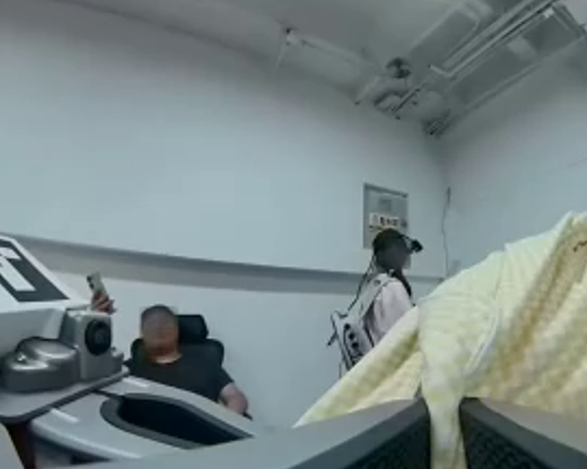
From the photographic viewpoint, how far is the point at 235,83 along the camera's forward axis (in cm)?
260.0

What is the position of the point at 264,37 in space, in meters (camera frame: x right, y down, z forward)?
(-0.326, -1.517, 2.543)

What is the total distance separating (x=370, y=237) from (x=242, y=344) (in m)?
1.263

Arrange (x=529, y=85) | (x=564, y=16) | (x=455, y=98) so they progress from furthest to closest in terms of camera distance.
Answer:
(x=455, y=98) → (x=529, y=85) → (x=564, y=16)

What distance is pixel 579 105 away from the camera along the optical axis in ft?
5.470

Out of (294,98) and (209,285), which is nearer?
(209,285)

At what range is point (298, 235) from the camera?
250.5cm

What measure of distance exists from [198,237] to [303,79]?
156.2cm

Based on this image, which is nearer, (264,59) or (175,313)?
(175,313)

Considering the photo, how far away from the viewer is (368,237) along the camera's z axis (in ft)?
8.773

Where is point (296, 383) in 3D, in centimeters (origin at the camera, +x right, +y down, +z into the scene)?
(-2.9, 104.2, 232.1)

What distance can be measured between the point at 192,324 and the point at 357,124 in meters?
2.050

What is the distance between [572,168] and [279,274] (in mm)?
2275

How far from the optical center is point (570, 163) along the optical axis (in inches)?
67.91

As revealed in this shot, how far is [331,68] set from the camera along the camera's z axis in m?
2.740

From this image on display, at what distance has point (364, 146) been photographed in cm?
285.8

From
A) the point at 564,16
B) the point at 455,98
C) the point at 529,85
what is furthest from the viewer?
the point at 455,98

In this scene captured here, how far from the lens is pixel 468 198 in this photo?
2704mm

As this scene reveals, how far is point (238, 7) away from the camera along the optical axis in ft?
7.229

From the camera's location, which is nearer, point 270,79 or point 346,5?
point 346,5

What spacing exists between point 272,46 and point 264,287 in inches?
73.30

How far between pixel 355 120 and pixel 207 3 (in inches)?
58.72

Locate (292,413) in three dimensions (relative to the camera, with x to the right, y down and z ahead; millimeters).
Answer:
(-81, 1242, 2257)
